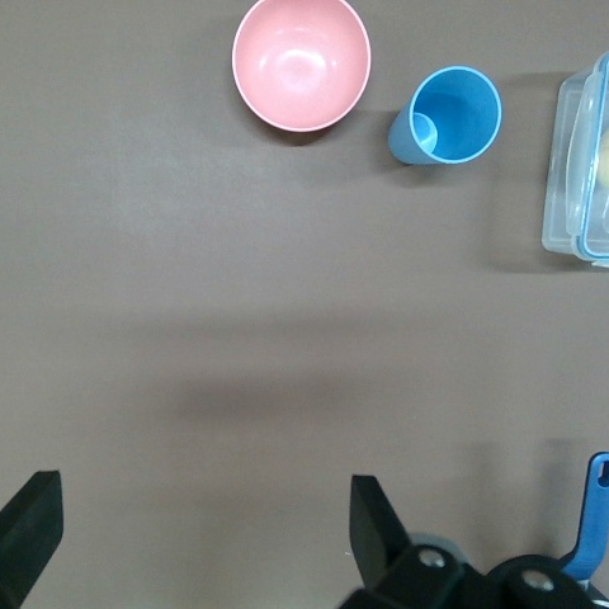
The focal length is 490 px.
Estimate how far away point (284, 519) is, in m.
0.600
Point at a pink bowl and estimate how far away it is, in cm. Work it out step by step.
Pixel: (300, 53)
Edge pixels: (232, 65), (369, 65)
Apparent span = 369 − 232 = 137 px
True span ≈ 13.5 cm
Depth = focal length × true span ÷ apparent span = 490 × 13.5 ÷ 137 = 48.3 cm
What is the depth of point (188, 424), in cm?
58.0
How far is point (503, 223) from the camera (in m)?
0.555
